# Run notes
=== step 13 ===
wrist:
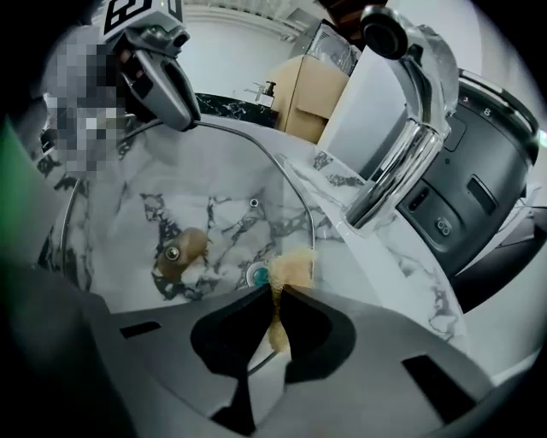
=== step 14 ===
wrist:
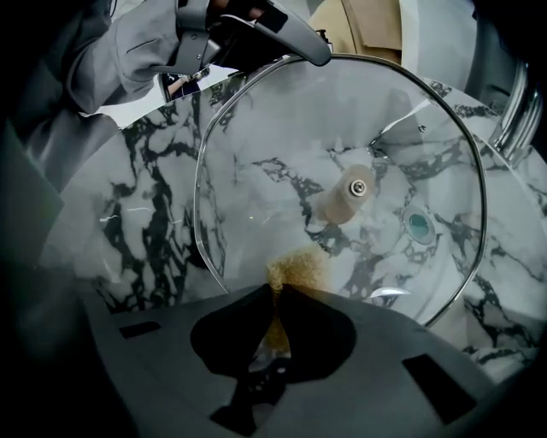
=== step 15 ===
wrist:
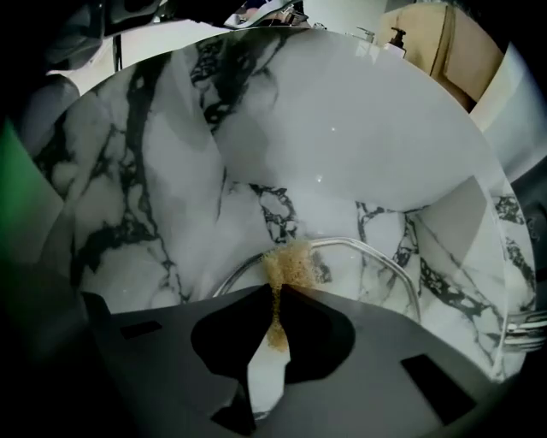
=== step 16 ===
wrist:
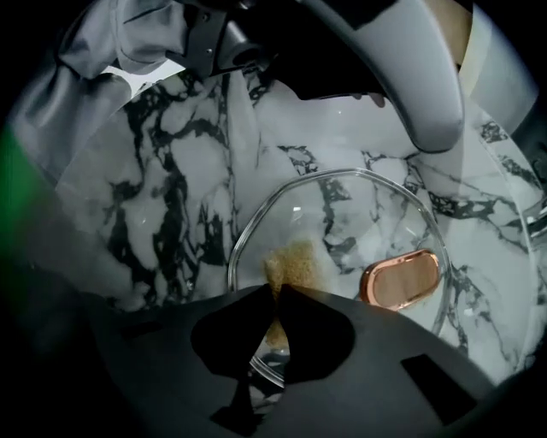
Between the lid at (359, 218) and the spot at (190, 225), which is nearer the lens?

spot at (190, 225)

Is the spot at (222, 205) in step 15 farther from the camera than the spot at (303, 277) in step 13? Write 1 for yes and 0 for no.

1

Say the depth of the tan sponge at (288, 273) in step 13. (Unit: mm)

114

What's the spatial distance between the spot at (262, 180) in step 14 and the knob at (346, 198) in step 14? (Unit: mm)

157

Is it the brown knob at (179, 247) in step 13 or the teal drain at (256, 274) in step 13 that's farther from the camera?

teal drain

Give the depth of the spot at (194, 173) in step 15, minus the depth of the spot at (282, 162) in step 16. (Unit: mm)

-108

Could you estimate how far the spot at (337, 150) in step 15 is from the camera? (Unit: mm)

113

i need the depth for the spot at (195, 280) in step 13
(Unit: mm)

155

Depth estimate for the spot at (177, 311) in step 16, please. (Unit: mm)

46

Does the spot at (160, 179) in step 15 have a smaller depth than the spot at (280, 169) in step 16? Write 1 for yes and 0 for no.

1

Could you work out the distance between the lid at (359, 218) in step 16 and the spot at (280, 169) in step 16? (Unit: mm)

142

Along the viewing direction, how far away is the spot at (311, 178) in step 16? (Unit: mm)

191

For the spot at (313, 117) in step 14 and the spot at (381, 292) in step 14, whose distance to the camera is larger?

spot at (313, 117) in step 14

